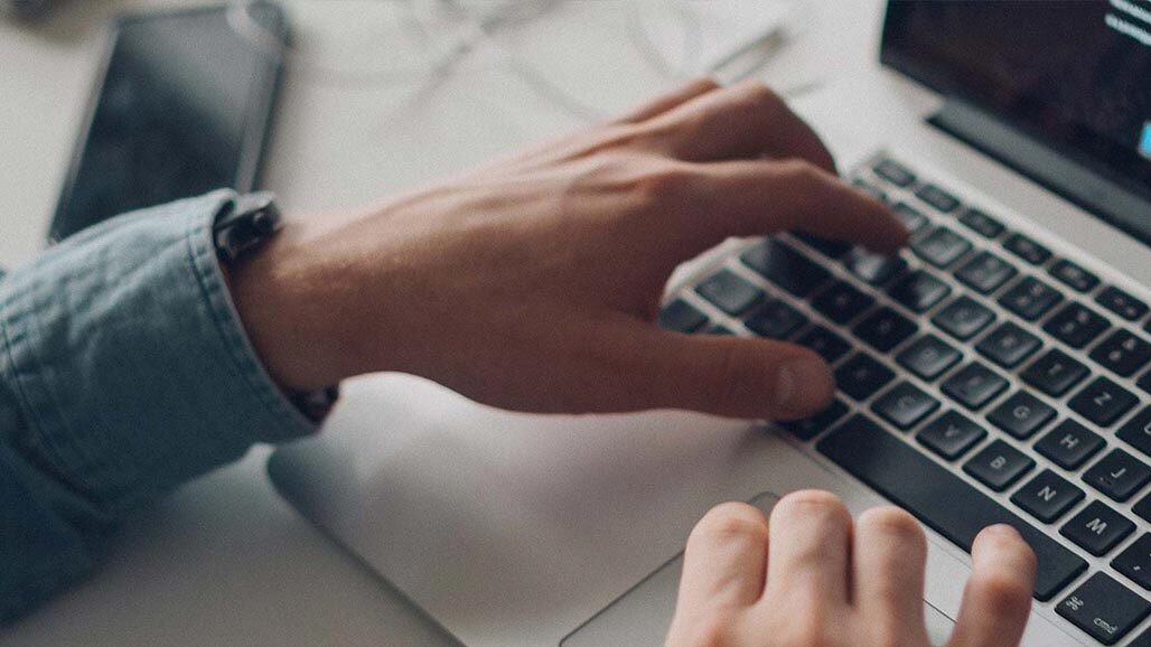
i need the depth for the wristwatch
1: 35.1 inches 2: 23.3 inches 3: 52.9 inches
2
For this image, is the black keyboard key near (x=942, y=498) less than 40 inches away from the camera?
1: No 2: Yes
2
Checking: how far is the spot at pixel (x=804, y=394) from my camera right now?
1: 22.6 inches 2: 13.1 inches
1
